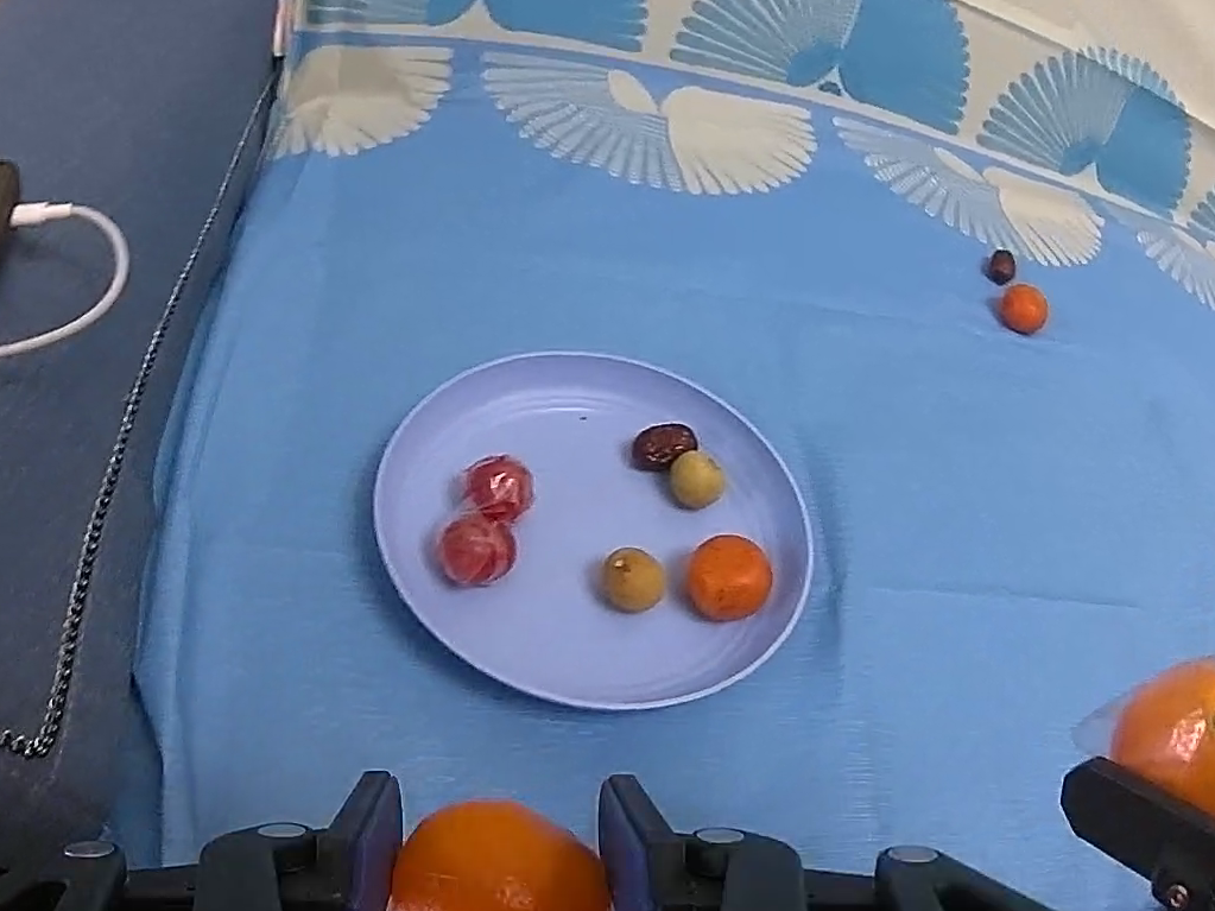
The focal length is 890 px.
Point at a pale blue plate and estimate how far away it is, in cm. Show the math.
Pixel: (531, 404)
Endpoints: (373, 495), (811, 568)
Apparent size = sqrt((811 - 373)**2 + (568 - 495)**2) = 444 px
True size ~ 19.7 cm
Distance from the camera = focal length * true size / apparent size = 890 * 19.7 / 444 = 39.5 cm
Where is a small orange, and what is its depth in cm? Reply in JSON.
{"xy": [728, 579], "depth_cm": 36.5}
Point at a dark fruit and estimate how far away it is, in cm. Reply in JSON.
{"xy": [1000, 265], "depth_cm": 55.0}
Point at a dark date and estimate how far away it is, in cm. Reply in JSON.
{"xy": [664, 444], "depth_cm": 41.5}
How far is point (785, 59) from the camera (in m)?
0.613
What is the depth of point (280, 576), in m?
0.372
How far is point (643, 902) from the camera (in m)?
0.103
